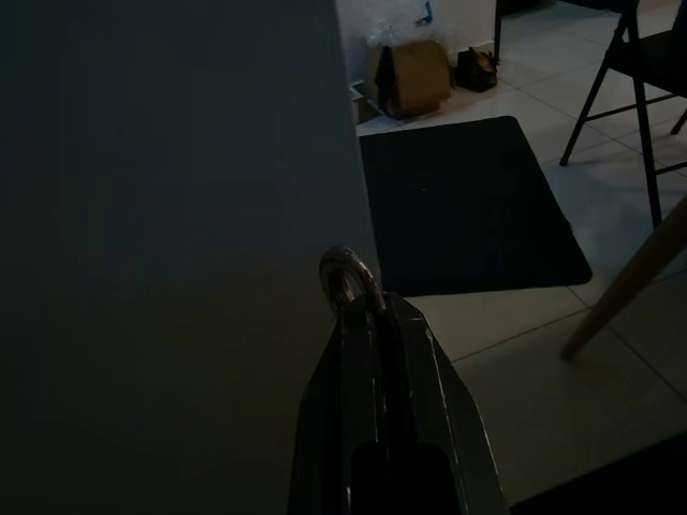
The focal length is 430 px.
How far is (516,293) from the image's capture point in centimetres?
95.8

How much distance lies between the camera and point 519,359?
0.863 meters

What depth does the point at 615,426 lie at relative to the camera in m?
0.796

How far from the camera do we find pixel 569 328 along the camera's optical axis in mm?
891

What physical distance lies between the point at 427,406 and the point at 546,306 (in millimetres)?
955

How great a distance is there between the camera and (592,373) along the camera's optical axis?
0.836 metres

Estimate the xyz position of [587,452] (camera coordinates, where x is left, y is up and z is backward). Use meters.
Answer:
(-0.442, -0.356, -0.783)

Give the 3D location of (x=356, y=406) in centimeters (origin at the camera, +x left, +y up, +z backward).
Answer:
(-0.2, -2.4, -6.9)

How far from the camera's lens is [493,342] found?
35.05 inches

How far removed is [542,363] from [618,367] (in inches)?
5.64

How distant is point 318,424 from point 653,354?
0.999m

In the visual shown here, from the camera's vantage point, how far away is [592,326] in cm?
80.5

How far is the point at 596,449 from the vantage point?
784 mm

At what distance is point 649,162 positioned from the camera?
976 mm

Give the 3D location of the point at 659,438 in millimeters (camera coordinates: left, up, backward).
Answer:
(-569, -328, -779)

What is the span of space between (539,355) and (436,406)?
89.5 centimetres

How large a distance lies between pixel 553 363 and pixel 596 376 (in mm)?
80

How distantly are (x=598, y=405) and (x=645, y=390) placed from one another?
0.095 meters
